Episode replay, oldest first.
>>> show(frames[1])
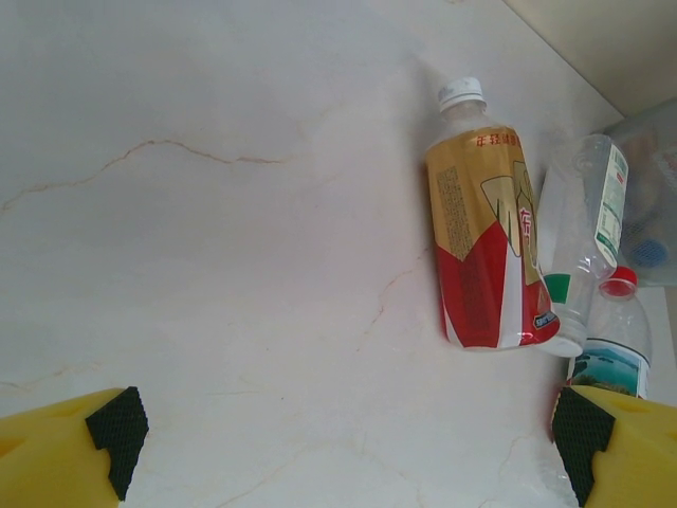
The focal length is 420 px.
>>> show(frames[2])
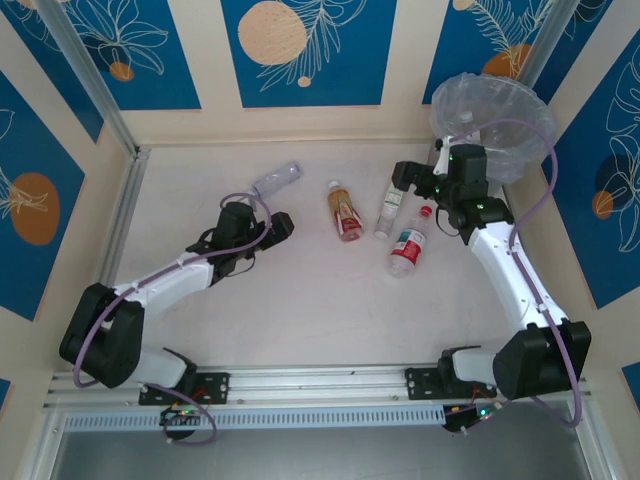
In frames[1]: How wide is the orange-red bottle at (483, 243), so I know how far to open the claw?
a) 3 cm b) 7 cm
b)
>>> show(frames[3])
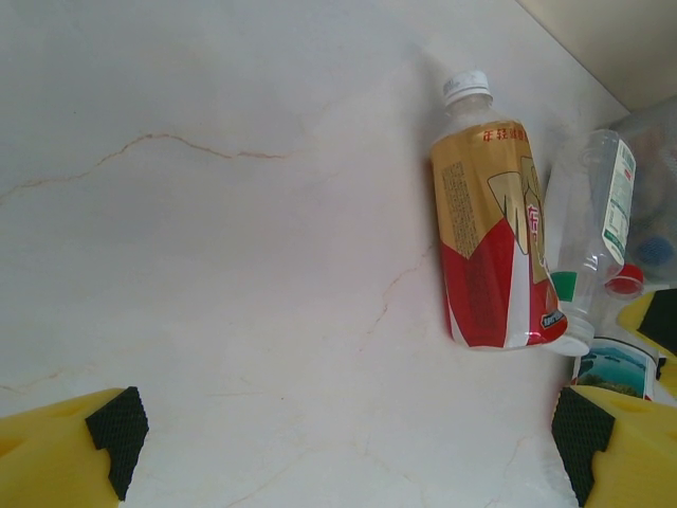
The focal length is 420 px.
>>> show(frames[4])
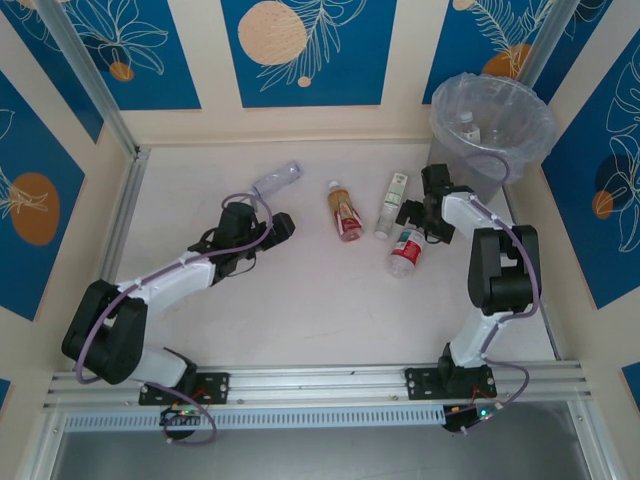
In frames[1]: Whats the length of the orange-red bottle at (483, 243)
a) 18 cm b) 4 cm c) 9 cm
a)
